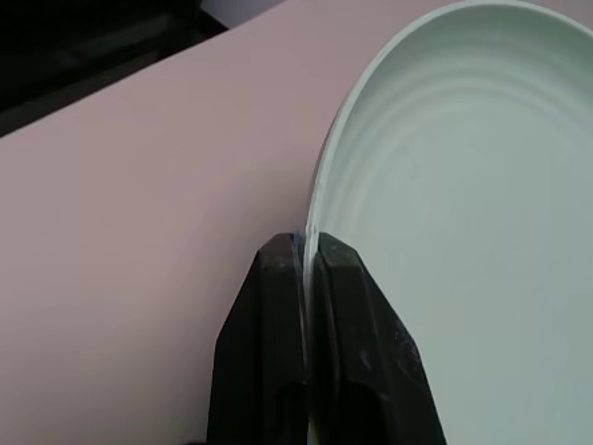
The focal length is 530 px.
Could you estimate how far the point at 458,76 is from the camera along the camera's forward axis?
0.172 m

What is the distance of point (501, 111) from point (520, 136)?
1.1 centimetres

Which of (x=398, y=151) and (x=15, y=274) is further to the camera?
(x=15, y=274)

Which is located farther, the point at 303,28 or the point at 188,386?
the point at 303,28

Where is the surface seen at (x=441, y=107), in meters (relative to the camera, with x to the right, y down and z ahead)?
(0.046, -0.037, 0.170)

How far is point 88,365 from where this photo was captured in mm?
189

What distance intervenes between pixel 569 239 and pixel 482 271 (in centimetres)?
3.8

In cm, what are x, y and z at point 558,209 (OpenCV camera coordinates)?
(8.9, -0.5, 18.5)

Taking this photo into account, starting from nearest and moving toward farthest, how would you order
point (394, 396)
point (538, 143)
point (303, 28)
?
point (394, 396) < point (538, 143) < point (303, 28)

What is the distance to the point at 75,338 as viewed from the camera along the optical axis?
0.192 metres

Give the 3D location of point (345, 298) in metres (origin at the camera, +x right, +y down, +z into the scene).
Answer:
(0.008, 0.013, 0.094)

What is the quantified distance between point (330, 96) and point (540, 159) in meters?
0.203

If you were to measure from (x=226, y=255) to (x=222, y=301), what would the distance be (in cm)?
2.4

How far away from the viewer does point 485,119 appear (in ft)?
0.584

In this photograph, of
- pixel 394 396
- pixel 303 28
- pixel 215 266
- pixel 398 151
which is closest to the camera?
pixel 394 396

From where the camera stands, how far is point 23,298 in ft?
0.632

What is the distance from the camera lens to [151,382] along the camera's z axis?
0.640 feet

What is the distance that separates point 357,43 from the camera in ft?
1.433

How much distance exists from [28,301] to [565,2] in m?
0.851

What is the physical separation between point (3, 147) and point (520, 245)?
0.717ft

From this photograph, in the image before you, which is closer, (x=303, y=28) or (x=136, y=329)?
(x=136, y=329)

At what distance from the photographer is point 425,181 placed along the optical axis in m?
0.166

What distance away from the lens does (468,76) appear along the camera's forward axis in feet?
0.570
